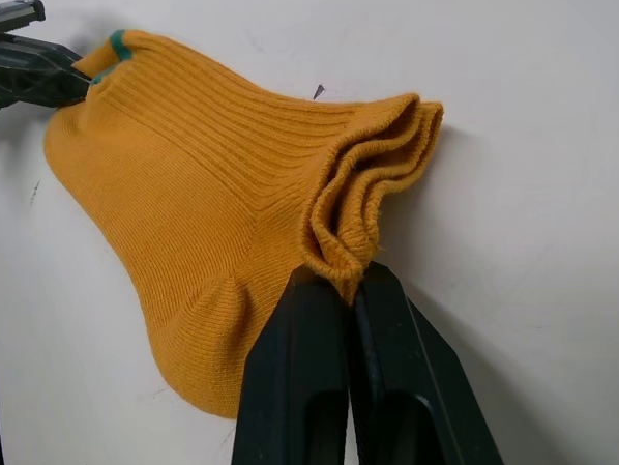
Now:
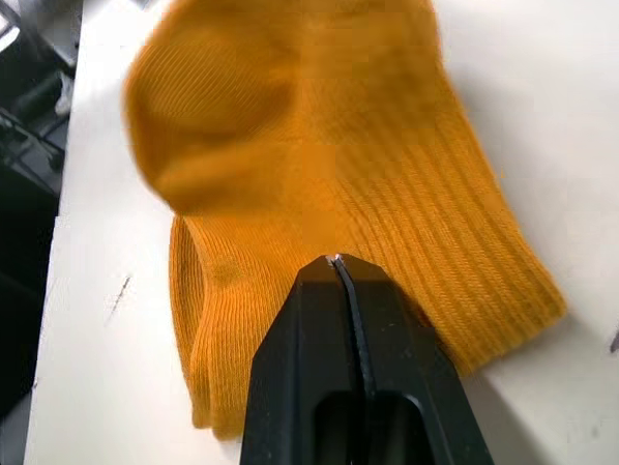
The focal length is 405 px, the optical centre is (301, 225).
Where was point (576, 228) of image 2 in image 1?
[313, 58]
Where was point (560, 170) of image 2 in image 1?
[307, 32]
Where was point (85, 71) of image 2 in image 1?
out of view
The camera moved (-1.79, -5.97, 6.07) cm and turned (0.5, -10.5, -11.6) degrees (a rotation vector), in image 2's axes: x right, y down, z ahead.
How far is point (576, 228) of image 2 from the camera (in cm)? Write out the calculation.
Match in image 1: (313, 58)
Lens distortion: small
Corrected for the turn = (313, 58) rotated by (-0.5, 10.5, 11.6) degrees = (422, 71)
Shift in y = 71 - 228 = -157 px
Pixels from centre = 71 - 225 = -154 px
Depth = (focal length * move down - pixels from centre * move ahead) / shift = (405 * (-5.97) - (-154) * 6.07) / (-157) = (-2417.85 - (-934.78)) / (-157) = -1483.07 / (-157) = 9.4 cm
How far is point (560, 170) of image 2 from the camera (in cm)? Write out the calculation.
Match in image 1: (307, 32)
Lens distortion: small
Corrected for the turn = (307, 32) rotated by (-0.5, 10.5, 11.6) degrees = (421, 44)
Shift in x = 421 - 560 = -139 px
Pixels from centre = 421 - 301 = 120 px
Depth = (focal length * move right - pixels from centre * move ahead) / shift = (405 * (-1.79) - 120 * 6.07) / (-139) = (-724.95 - 728.4) / (-139) = -1453.35 / (-139) = 10.5 cm
